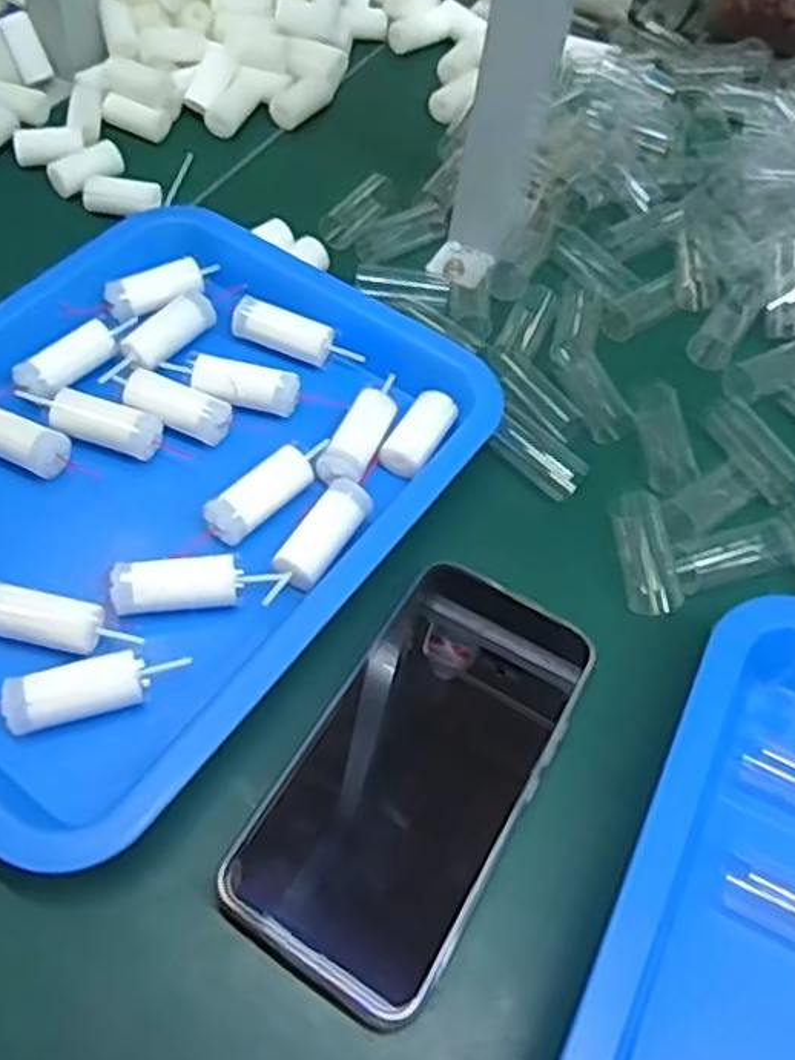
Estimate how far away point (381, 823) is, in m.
0.309
